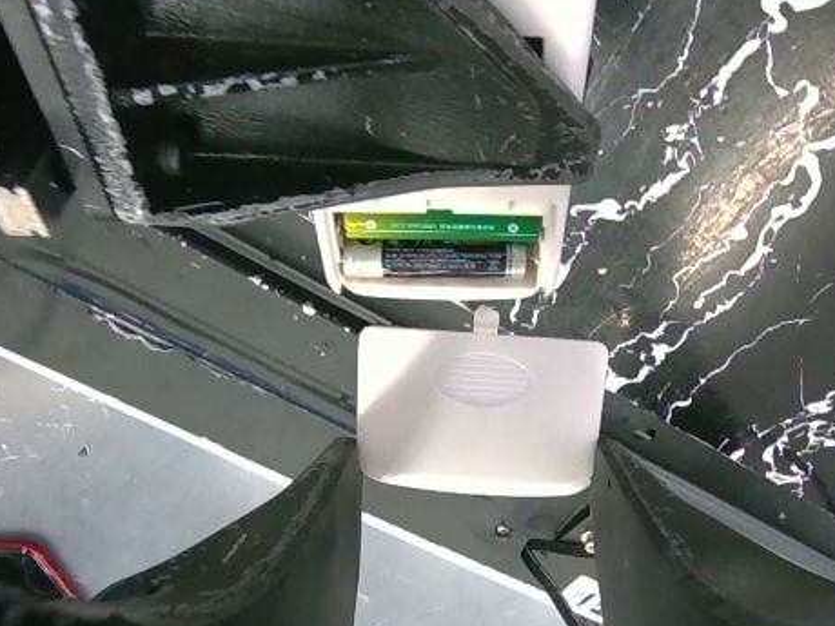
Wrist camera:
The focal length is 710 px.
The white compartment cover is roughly 5.0 cm across.
